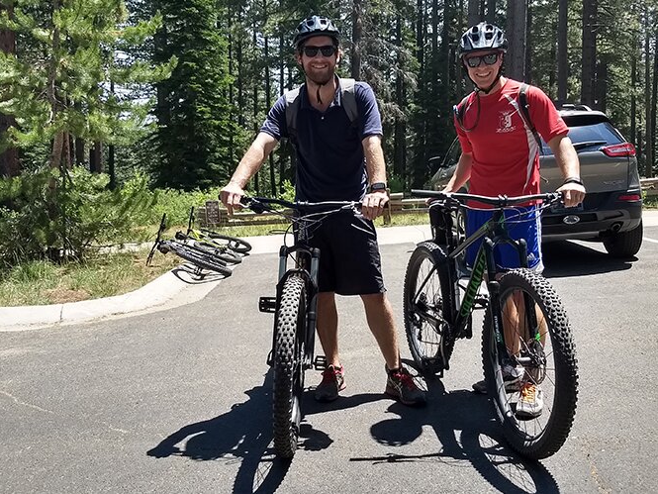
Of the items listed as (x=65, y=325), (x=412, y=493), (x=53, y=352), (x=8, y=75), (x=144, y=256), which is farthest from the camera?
(x=144, y=256)

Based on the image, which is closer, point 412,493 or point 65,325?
point 412,493

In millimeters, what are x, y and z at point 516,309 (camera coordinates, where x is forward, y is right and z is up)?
(3278, 954, -318)

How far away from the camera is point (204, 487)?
2985 millimetres

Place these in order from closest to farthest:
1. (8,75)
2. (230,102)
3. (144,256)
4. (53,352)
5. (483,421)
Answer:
1. (483,421)
2. (53,352)
3. (8,75)
4. (144,256)
5. (230,102)

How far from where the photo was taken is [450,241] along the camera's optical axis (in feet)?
14.3

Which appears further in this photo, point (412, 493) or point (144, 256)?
point (144, 256)

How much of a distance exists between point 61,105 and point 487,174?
7.11 m

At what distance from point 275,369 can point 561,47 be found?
2664 centimetres

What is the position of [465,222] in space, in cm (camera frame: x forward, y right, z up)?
(398, 85, 15)

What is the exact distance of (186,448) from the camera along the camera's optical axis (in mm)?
3397

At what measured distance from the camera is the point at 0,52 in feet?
27.0

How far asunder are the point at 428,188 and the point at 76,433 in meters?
9.24

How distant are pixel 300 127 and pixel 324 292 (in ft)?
3.28

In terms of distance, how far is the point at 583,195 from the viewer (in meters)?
3.25

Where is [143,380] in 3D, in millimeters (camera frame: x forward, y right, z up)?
(4526, -1313, -948)

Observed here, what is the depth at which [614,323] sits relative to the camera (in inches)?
216

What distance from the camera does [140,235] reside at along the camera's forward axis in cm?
1016

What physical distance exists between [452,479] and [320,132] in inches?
78.9

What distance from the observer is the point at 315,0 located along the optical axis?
30.7m

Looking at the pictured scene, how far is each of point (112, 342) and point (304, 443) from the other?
9.20 ft

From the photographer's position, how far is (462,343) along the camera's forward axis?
5.12m

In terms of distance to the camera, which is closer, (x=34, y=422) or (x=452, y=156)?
(x=34, y=422)
